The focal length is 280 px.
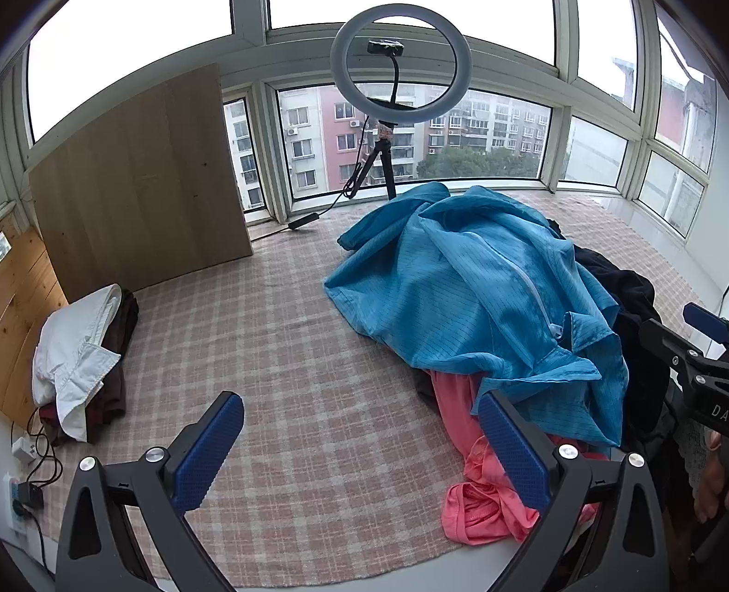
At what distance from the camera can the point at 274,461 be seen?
0.262 metres

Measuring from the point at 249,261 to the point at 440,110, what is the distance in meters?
0.478

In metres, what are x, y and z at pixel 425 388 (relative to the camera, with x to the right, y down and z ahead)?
(0.070, 0.106, 0.310)

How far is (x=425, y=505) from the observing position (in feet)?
0.732

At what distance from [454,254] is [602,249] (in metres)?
0.589

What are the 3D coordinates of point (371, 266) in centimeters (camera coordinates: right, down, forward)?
(1.2, -4.9, 46.0)

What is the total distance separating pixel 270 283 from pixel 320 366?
20.1cm

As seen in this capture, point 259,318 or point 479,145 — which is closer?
point 259,318

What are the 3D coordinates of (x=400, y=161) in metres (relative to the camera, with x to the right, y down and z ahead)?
(0.095, -0.356, 0.688)

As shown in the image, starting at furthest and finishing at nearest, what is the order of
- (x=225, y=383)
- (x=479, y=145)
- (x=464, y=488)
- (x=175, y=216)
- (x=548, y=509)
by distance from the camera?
1. (x=479, y=145)
2. (x=175, y=216)
3. (x=225, y=383)
4. (x=464, y=488)
5. (x=548, y=509)

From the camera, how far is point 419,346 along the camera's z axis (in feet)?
1.039

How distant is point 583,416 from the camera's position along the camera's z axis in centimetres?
19.0

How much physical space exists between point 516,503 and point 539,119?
3.311 ft

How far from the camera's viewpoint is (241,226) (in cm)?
52.1

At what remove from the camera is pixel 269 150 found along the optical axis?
0.530m

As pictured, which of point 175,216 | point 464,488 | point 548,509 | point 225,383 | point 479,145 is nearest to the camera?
point 548,509

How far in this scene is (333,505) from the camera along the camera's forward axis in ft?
0.747

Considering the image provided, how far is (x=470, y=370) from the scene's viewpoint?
244 millimetres

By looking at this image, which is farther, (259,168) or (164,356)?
(259,168)

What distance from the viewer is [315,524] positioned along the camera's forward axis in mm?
211

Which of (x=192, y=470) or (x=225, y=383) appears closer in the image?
(x=192, y=470)

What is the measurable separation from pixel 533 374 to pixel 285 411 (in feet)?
0.895

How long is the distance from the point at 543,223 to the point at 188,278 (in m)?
0.648
